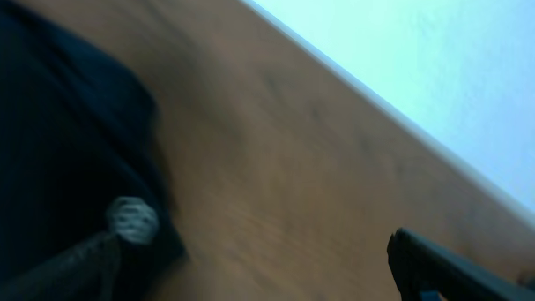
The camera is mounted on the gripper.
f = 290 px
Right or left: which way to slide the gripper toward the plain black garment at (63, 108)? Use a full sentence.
In the photo, the plain black garment at (63, 108) is found to the left of the gripper.

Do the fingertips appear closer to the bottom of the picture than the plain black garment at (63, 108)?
Yes.

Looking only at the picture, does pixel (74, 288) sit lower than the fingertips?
Yes.

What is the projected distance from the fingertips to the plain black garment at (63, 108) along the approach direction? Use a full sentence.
The fingertips would draw level with the plain black garment at (63, 108) after a forward move of 99 mm.

